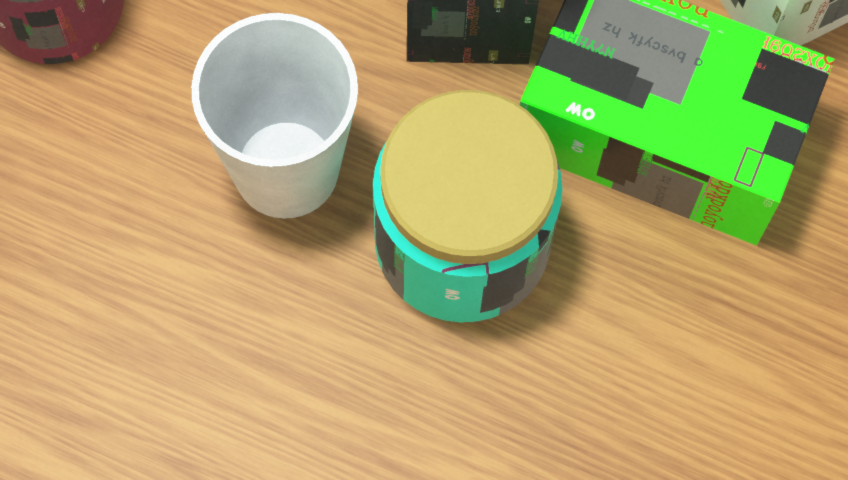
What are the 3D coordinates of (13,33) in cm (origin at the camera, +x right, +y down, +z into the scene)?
(-19.3, -9.7, 94.7)

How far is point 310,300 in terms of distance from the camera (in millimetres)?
945

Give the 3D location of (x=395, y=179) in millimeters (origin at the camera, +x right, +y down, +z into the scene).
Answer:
(-12, -26, 862)

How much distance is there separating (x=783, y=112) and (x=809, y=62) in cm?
2.8

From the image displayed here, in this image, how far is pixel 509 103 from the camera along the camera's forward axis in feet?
2.868

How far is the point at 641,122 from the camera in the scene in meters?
0.909

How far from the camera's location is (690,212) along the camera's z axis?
3.121ft

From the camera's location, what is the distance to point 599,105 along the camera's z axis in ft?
2.992

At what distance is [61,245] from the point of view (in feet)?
3.123

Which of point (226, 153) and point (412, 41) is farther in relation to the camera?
point (412, 41)

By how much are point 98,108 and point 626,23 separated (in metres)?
0.258

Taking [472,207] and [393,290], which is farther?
[393,290]

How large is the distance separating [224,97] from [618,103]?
0.588 feet

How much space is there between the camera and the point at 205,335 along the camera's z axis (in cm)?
93.9

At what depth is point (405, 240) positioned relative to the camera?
871 mm

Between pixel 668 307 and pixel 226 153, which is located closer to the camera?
pixel 226 153

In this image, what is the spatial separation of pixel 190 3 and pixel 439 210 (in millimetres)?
210
